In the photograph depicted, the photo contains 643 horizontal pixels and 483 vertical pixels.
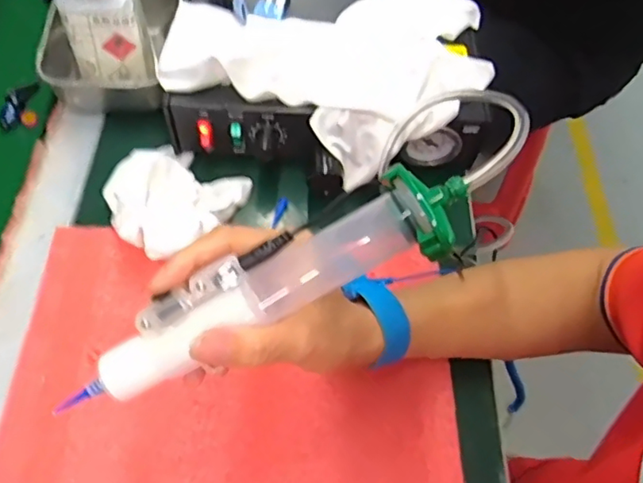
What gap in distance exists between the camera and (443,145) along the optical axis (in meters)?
0.44

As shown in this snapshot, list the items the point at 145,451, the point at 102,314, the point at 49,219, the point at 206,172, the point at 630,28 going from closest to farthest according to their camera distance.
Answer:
the point at 145,451
the point at 102,314
the point at 49,219
the point at 206,172
the point at 630,28

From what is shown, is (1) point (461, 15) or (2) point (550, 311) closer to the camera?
(2) point (550, 311)

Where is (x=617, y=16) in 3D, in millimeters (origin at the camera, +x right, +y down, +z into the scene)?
(385, -292, 744)

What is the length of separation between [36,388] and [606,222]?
4.018 feet

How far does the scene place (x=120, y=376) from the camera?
255 mm

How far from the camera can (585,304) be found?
353 mm

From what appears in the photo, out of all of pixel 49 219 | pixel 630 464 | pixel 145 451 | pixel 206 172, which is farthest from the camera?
pixel 206 172

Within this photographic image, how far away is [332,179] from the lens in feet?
1.36

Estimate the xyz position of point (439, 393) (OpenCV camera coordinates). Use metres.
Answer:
(0.073, 0.094, 0.356)

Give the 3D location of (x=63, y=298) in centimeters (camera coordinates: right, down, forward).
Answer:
(-16.8, 3.7, 37.5)

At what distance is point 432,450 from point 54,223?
0.30m

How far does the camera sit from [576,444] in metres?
0.72

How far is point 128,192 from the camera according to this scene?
0.40 m

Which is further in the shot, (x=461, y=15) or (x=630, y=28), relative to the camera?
(x=630, y=28)

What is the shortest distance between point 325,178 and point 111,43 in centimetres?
18.2

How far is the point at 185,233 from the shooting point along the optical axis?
364 mm

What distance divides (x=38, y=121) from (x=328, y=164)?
0.24 metres

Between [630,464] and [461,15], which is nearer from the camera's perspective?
[630,464]

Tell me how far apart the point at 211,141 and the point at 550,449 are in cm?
58.6

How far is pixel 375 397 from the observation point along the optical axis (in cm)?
34.9

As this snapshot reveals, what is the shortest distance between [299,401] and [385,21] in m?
0.30

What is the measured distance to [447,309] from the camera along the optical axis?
1.102 ft
